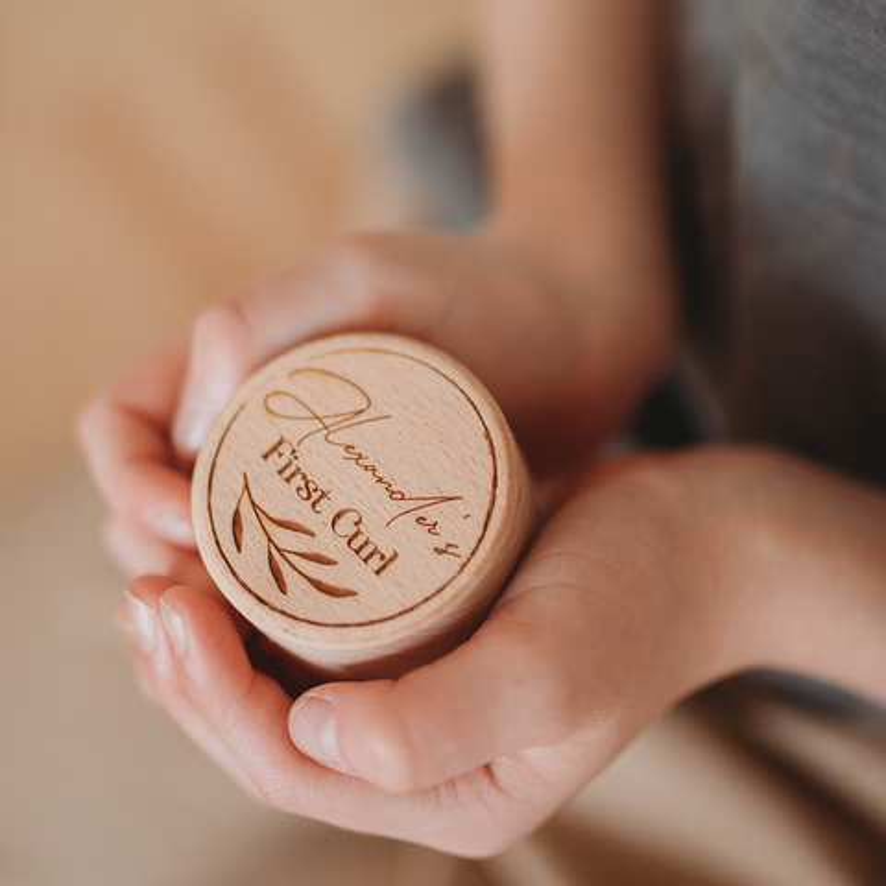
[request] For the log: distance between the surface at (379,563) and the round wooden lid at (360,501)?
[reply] 11 mm.
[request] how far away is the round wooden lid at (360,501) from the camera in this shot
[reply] 177 mm.
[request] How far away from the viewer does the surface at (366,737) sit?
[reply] 158 mm.
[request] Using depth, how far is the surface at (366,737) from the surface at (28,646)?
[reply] 137 mm.
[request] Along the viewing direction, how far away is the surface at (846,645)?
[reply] 195 mm.
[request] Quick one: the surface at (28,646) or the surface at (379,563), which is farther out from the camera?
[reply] The surface at (28,646).
